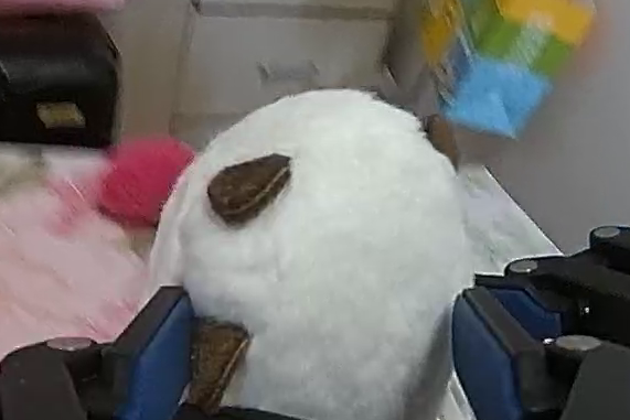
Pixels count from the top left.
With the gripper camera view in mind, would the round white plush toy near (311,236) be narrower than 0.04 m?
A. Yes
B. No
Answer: B. No
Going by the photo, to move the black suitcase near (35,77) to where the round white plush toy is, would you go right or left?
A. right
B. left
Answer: A. right
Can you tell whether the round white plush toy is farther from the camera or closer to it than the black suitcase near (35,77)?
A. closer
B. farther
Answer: A. closer
